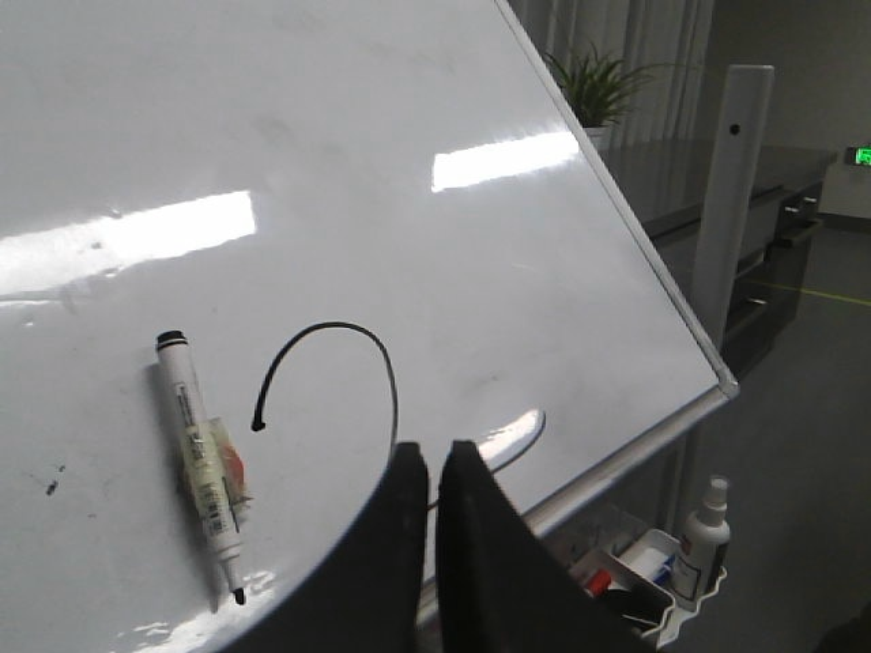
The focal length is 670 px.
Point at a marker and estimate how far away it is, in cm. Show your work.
Position in the image: (204, 465)
Edge pixels: (167, 333), (241, 603)
Span in pixels = √((241 - 167)² + (603 - 333)²) = 280 px
Physical span ≈ 13.7 cm
Depth = focal length × physical span / span in pixels = 670 × 13.7 / 280 = 32.8 cm
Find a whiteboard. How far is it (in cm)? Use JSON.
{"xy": [232, 173], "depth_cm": 43.8}
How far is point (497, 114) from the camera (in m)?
0.638
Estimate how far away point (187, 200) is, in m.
0.411
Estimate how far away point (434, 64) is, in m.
0.616
